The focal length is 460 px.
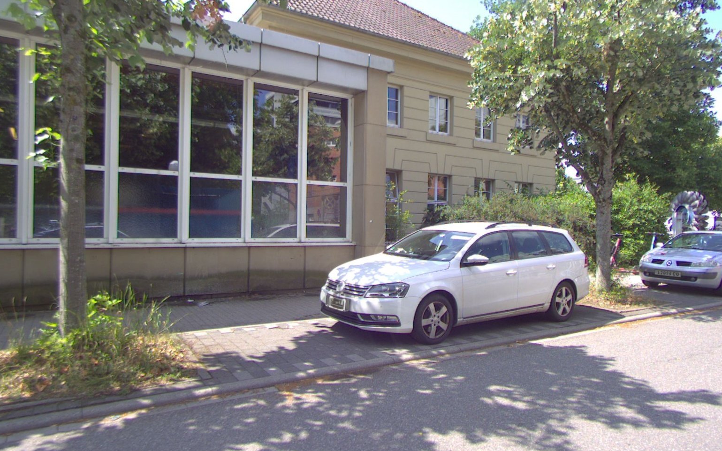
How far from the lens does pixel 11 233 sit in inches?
271

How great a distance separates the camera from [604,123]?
29.9ft

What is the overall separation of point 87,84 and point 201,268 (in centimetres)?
442

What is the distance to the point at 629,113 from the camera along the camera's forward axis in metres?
10.5

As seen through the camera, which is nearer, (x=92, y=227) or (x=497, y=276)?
(x=497, y=276)

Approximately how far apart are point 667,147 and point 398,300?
27.4 m

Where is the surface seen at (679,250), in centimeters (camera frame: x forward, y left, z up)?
(1082, -725, -55)

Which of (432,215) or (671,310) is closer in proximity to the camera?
(671,310)

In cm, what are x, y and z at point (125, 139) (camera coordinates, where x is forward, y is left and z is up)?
(2448, 1276, 446)

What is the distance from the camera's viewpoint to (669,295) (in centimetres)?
987

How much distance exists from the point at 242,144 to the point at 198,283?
2.63m

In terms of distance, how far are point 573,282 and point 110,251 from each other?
24.6 ft

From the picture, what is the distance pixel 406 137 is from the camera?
59.0ft

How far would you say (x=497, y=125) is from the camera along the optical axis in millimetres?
20777

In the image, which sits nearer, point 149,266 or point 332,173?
point 149,266

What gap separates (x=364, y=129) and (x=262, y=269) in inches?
137

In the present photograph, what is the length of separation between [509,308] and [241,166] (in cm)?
537

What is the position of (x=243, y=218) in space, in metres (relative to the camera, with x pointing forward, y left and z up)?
(8.77, 2.25, 0.14)

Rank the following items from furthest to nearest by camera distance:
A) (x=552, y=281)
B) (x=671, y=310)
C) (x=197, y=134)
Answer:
(x=197, y=134), (x=671, y=310), (x=552, y=281)

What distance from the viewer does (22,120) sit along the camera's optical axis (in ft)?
22.4

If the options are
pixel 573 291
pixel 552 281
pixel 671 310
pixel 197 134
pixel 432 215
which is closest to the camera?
pixel 552 281

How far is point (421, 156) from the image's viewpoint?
60.2 feet

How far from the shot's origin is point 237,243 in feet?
28.0
